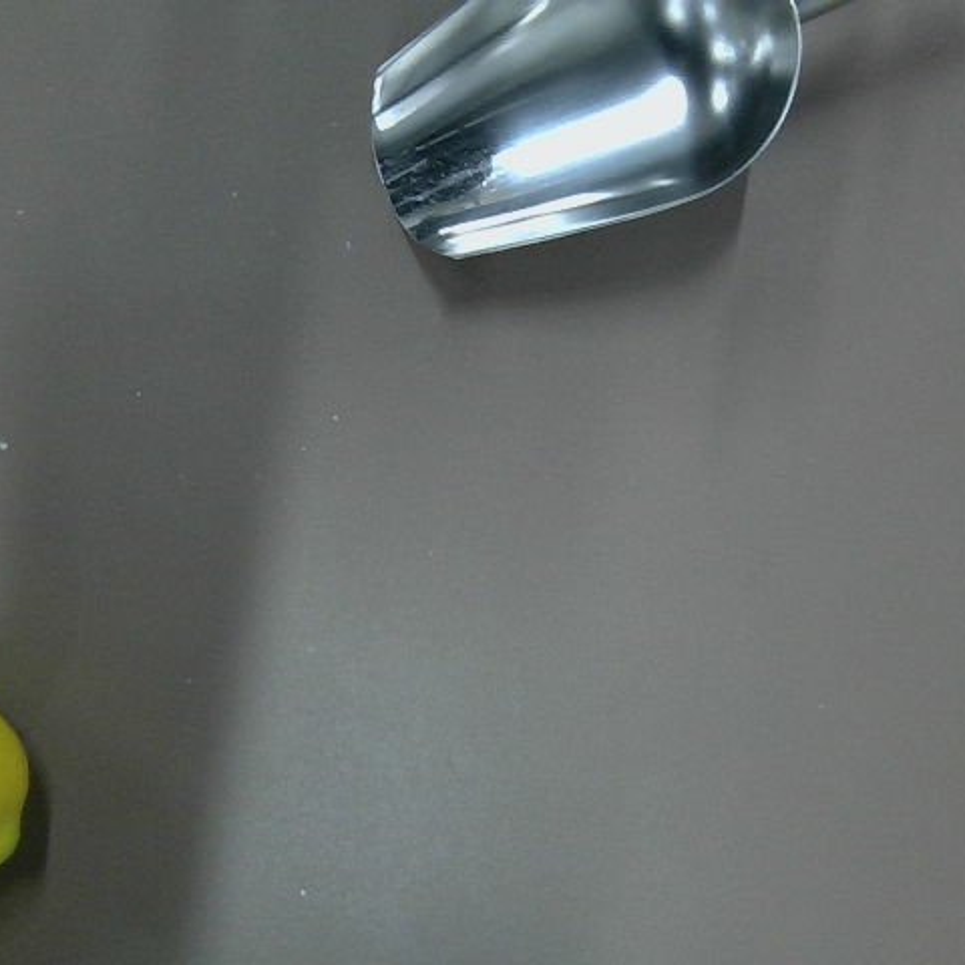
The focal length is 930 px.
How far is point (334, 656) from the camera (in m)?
0.35
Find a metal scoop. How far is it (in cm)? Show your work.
Location: (535, 119)
Endpoints: (374, 128), (777, 128)
Size in the image = 777 - 374 = 403 px
Physical size ~ 13.7 cm
Depth = focal length * physical size / size in the image = 930 * 13.7 / 403 = 31.6 cm
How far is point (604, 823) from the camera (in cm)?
36.3
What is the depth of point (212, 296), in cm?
33.7
